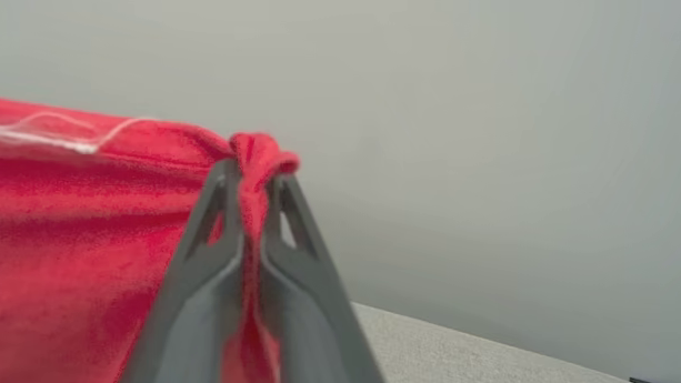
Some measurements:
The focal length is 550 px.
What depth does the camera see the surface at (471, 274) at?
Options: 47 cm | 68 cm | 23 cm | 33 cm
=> 68 cm
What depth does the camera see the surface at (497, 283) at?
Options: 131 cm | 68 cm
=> 68 cm
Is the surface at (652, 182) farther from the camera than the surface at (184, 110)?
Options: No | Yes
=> No
